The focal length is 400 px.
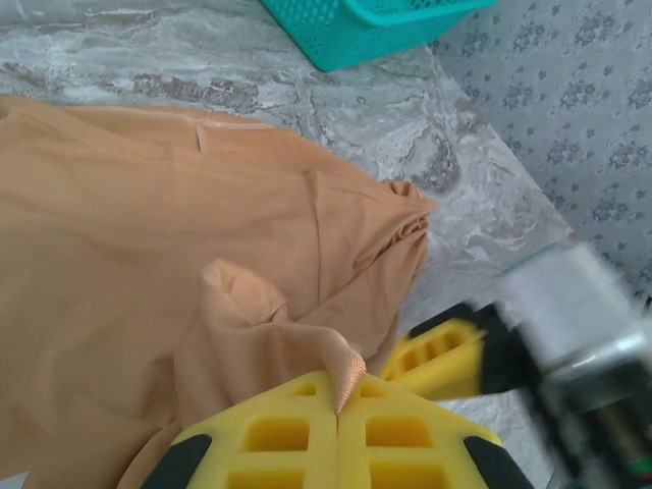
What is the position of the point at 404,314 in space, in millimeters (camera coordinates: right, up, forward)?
(69, -65, 375)

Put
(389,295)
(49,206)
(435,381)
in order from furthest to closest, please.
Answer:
(389,295) → (49,206) → (435,381)

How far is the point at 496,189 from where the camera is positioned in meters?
0.549

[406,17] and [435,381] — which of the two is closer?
[435,381]

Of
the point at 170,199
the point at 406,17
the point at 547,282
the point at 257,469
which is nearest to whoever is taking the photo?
the point at 257,469

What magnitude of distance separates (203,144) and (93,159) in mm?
90

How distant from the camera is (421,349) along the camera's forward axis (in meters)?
0.202

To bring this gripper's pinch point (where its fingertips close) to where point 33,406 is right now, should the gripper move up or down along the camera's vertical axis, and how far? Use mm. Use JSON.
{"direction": "down", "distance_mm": 53}

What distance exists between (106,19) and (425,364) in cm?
40.4

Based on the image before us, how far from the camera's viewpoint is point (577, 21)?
55.7cm

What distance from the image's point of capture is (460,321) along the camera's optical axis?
195 mm

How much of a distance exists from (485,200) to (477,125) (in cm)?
14.6

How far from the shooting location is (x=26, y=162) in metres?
0.267

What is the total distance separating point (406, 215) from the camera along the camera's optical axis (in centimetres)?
41.0

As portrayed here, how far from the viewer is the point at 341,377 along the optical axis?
79mm

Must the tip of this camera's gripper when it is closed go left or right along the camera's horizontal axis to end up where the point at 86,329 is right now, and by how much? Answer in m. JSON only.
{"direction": "left", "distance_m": 0.151}

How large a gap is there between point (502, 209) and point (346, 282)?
0.294 metres

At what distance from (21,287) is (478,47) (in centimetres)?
70.1

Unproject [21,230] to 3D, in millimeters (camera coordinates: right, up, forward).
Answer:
(-195, 9, 249)

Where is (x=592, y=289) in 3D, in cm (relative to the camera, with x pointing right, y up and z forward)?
(7.9, -1.4, 12.0)

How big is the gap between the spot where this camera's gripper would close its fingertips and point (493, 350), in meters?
0.120

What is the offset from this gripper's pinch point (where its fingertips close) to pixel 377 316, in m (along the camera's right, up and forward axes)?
(0.039, -0.027, 0.253)

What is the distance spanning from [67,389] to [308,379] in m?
0.209

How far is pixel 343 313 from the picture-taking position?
33.4cm

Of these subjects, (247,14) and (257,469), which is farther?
(247,14)

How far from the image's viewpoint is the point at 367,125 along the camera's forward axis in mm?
476
